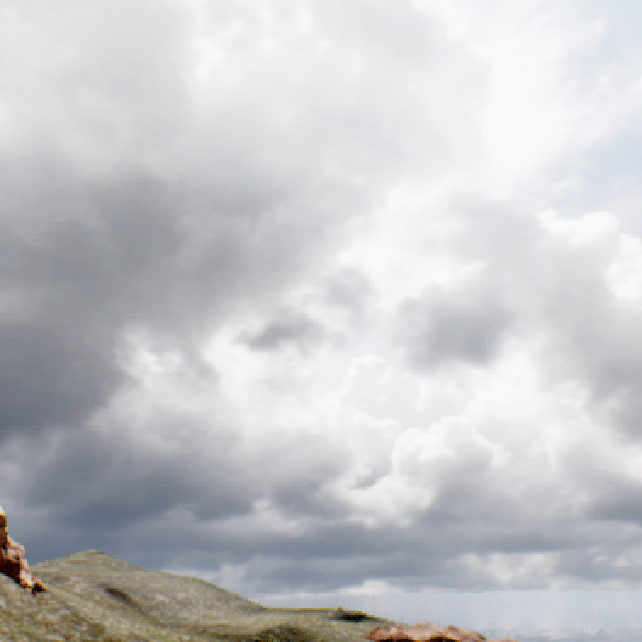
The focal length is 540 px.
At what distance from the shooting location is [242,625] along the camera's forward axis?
81119mm

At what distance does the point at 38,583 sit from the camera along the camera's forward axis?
6900cm

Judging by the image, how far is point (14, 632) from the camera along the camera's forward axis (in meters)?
58.0

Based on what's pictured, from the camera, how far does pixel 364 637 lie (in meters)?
80.2

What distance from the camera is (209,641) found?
71156 millimetres

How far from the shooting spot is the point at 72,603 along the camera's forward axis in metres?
69.5

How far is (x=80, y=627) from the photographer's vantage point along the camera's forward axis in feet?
209

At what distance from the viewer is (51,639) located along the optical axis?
194 feet
